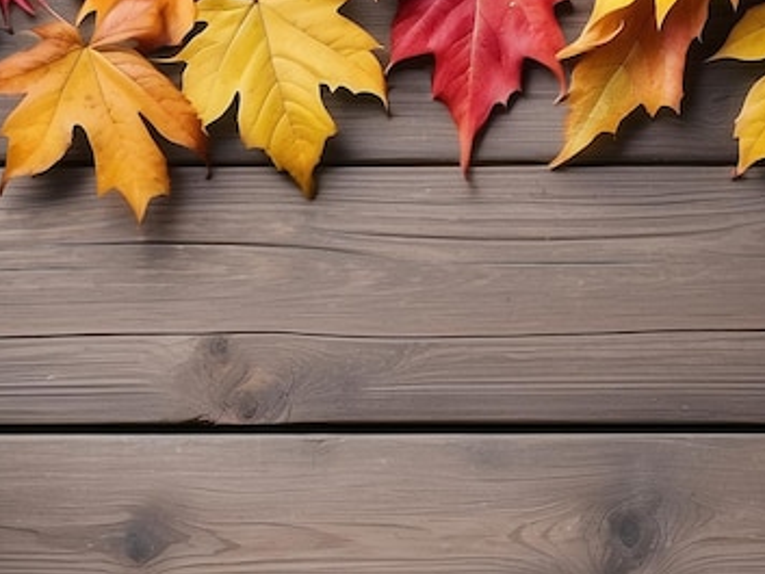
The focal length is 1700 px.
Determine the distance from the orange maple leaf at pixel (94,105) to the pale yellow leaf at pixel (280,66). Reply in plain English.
roughly 7.7 cm
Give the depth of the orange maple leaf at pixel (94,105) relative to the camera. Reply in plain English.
The camera is 68.8 cm from the orange maple leaf at pixel (94,105).
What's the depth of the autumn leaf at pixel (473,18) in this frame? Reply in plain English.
Looks like 69.5 cm.
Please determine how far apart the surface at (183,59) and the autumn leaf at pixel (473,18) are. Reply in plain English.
Close to 12.0 cm.
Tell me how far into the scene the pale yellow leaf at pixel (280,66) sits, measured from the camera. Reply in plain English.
Depth: 69.2 cm.
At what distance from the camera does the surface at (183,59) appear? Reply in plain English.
Close to 69.5 cm.
